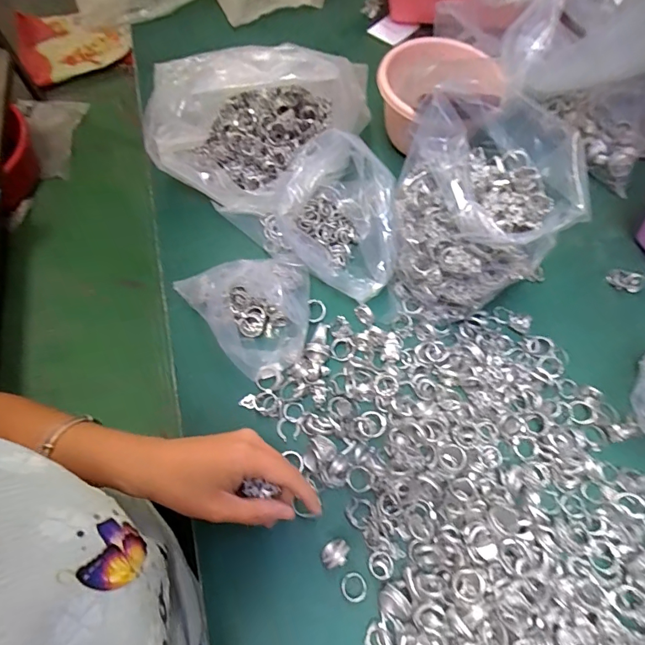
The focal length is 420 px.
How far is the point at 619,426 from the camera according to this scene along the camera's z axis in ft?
1.331

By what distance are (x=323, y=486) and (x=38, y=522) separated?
21.9 centimetres

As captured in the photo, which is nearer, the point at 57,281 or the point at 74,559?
the point at 74,559

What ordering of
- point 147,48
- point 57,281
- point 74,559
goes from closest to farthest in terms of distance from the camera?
point 74,559 → point 147,48 → point 57,281

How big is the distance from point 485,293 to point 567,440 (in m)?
0.161

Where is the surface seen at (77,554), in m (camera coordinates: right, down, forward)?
(-0.125, 0.118, 0.213)

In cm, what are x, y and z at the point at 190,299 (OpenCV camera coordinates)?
(-13.8, -2.5, 43.6)

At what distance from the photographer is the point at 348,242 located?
1.548 ft

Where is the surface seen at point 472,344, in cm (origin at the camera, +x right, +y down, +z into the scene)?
(15.1, 2.3, 41.9)

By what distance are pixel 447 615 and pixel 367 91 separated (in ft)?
1.982

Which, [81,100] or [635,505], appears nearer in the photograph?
[635,505]

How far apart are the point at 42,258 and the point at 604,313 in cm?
138.1

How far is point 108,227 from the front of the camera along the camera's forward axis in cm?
125.0

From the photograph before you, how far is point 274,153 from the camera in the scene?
1.539 ft

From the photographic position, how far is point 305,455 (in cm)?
38.0

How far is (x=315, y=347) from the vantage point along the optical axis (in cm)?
40.9

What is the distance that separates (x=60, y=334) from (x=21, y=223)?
1.193ft

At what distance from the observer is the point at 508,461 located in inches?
15.36

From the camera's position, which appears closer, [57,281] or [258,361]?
[258,361]

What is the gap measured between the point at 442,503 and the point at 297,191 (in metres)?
0.310

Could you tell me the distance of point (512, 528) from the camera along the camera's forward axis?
35.1 centimetres

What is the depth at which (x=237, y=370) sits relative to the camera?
0.398 metres

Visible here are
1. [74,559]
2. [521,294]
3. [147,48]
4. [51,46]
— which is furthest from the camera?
[51,46]
